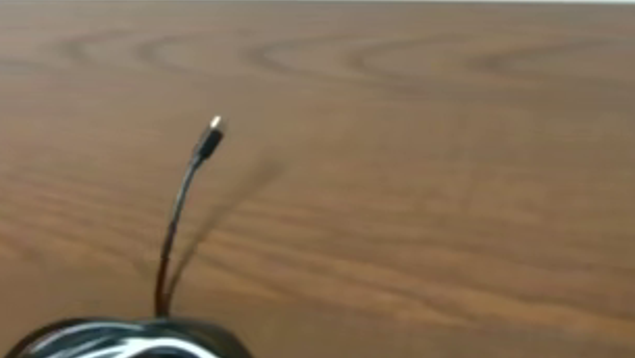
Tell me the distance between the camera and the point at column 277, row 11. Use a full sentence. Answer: From the lens, the point at column 277, row 11 is about 0.648 m away.
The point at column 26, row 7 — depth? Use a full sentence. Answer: The depth of the point at column 26, row 7 is 0.779 m.
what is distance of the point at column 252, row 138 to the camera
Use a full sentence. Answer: From the viewpoint of this photo, the point at column 252, row 138 is 0.491 m away.
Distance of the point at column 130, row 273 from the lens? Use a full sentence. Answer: Looking through the camera, the point at column 130, row 273 is about 0.409 m away.
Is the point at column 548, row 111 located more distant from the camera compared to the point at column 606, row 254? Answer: Yes.
